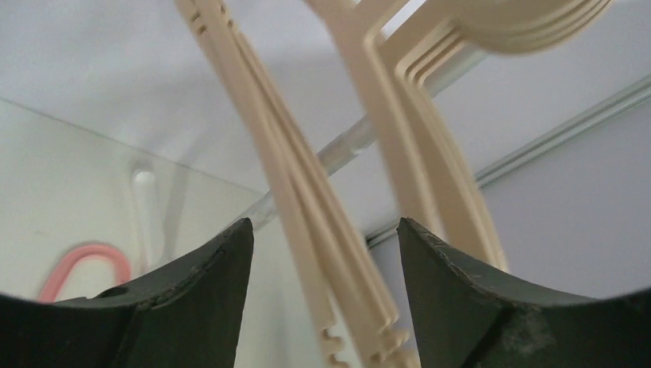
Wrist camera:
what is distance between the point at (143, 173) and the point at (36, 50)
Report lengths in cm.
Somewhere around 19.5 centimetres.
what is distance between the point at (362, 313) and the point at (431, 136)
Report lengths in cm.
Somewhere around 11.2 centimetres.
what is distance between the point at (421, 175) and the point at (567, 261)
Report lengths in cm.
Somewhere around 58.5 centimetres.
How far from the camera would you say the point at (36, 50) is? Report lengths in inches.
Roughly 16.5 inches.
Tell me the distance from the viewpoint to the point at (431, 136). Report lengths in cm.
It's about 18.4 centimetres away.
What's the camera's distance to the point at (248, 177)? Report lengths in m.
0.665 metres from the camera.
